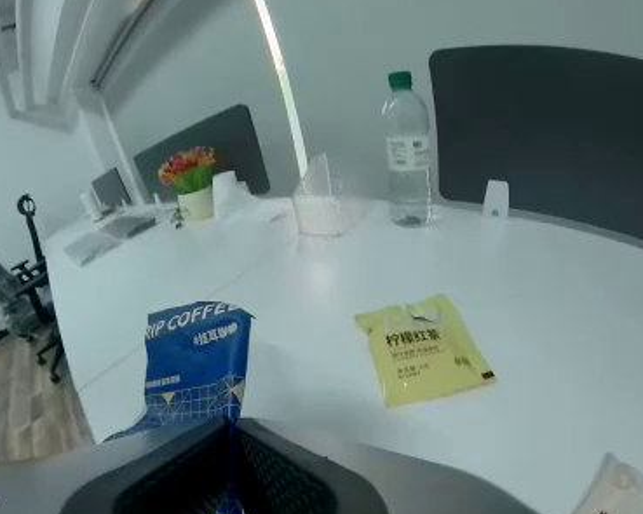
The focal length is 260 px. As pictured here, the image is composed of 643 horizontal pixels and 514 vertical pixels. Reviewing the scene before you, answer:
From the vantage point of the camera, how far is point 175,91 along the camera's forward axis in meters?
1.10

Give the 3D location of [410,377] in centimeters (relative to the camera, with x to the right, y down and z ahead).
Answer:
(7.1, 8.7, 19.4)

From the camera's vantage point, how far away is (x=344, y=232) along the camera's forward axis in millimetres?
443

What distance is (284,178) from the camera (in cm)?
103.8

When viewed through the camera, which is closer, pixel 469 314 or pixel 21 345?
pixel 469 314

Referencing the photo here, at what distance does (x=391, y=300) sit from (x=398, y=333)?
6.5 centimetres

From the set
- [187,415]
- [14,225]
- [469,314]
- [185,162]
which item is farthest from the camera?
[14,225]

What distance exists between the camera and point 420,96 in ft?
2.16

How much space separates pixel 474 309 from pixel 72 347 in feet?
1.64

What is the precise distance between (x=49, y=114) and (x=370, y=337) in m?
3.40

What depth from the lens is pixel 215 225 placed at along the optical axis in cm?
59.9

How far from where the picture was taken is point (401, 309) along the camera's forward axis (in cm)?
25.7

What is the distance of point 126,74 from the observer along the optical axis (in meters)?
1.22

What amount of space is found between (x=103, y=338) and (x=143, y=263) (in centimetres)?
24.3

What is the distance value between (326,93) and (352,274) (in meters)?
0.69

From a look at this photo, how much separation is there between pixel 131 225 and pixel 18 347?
2227 millimetres

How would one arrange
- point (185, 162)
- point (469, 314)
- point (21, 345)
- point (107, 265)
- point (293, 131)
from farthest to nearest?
point (21, 345) → point (293, 131) → point (185, 162) → point (107, 265) → point (469, 314)

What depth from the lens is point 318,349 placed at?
0.762ft

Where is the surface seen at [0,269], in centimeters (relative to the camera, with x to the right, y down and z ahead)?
(-196.3, -0.2, 86.7)

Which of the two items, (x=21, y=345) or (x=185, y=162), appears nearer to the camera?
(x=185, y=162)

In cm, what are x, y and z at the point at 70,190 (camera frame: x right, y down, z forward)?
(-246.6, -79.7, 188.7)

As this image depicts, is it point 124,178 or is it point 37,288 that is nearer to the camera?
point 37,288

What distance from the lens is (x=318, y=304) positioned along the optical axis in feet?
0.95
